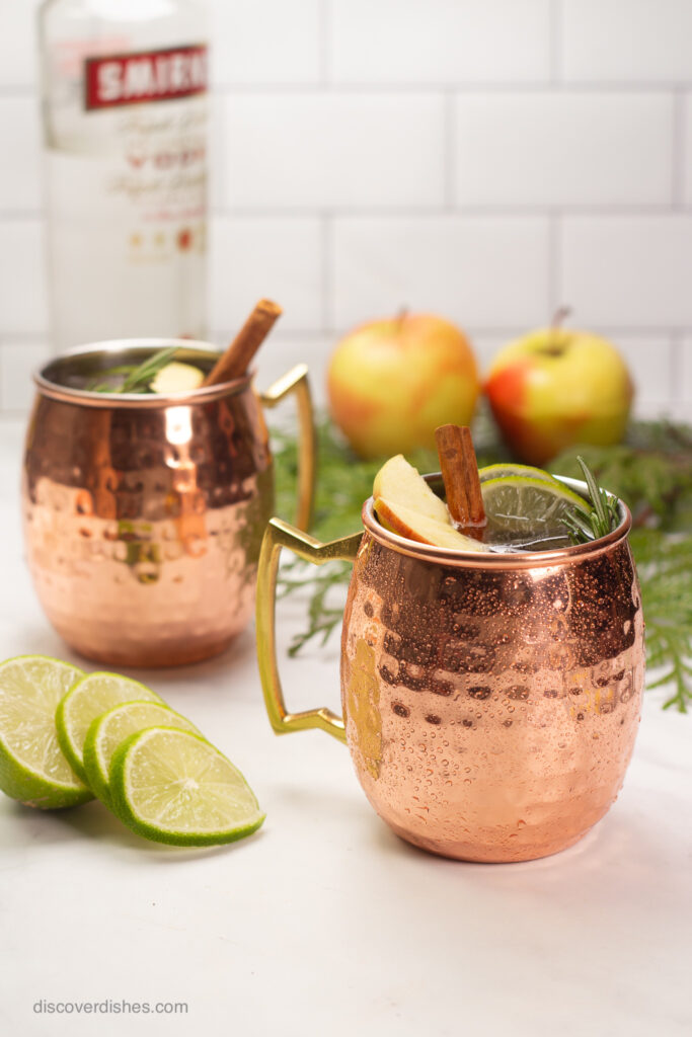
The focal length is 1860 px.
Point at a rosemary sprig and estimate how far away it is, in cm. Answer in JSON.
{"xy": [136, 374], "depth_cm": 71.0}
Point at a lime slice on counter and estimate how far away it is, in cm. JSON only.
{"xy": [181, 789], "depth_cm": 59.1}
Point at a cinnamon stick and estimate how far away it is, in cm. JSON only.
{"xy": [461, 478], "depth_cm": 56.8}
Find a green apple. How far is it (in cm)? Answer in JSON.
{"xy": [401, 383], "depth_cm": 95.3}
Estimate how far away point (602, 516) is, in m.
0.569
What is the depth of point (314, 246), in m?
1.129
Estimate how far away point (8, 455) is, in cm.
105.3
